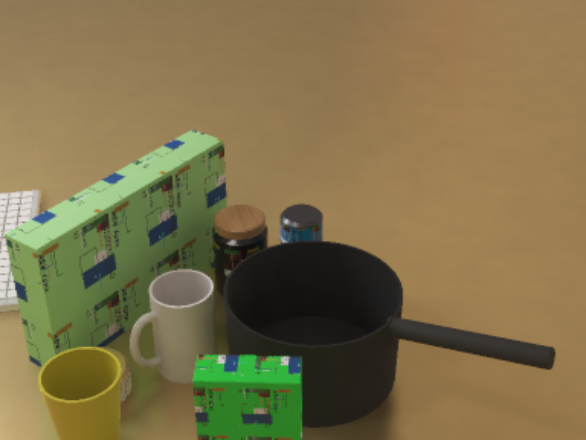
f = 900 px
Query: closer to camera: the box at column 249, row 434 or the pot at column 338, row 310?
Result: The box.
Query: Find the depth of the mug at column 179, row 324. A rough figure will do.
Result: 100 cm.
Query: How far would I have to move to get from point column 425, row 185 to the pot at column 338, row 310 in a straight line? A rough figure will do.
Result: 38 cm.
